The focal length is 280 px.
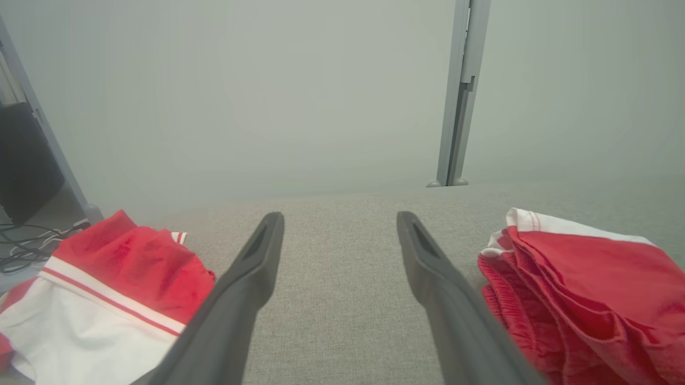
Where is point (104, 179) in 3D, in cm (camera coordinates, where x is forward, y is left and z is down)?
(72.6, 61.8, -3.3)

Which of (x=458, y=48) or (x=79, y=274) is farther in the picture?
(x=458, y=48)

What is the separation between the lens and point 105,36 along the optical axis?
1.891ft

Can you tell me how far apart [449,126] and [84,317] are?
28.19 inches

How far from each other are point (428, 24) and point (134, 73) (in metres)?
0.638

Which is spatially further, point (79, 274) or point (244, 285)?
point (79, 274)

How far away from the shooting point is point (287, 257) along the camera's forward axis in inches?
12.17

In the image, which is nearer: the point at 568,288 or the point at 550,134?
the point at 568,288

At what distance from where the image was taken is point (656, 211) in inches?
13.61

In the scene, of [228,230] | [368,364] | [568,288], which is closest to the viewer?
[568,288]

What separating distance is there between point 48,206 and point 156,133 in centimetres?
121.8

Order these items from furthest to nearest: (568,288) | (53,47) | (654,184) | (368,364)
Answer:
1. (53,47)
2. (654,184)
3. (368,364)
4. (568,288)

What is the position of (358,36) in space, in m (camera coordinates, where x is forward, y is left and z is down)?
(0.594, -0.035, -0.325)

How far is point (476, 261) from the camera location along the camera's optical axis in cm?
28.0

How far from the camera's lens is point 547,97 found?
656 millimetres

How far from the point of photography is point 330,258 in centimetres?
30.1

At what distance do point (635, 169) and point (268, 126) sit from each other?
0.988 m

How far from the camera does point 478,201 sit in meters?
0.397

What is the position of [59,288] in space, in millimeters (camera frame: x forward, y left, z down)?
(221, 232, 78)

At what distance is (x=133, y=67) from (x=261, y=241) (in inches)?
28.75

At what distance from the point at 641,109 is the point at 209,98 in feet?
3.418

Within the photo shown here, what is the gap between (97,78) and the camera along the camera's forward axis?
613 millimetres

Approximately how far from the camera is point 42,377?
201 millimetres
